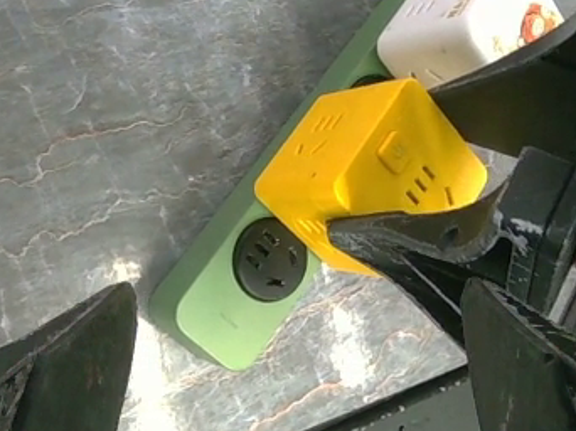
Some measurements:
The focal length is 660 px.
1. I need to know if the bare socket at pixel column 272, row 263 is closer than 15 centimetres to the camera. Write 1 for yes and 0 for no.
0
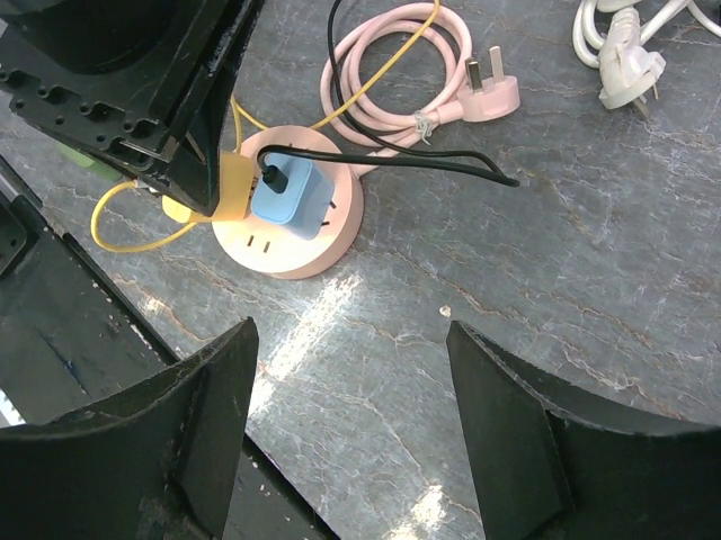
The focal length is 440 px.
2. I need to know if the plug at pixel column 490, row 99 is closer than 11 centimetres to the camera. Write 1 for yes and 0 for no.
0
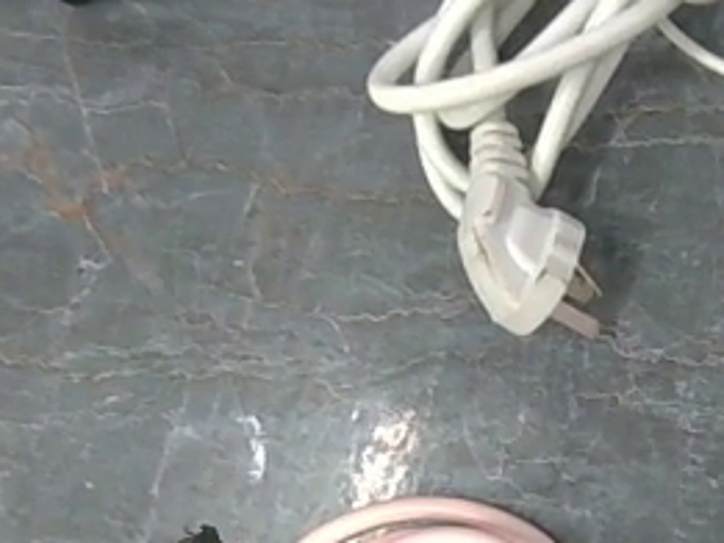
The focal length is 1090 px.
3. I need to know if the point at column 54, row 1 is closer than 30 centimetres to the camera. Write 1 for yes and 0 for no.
0
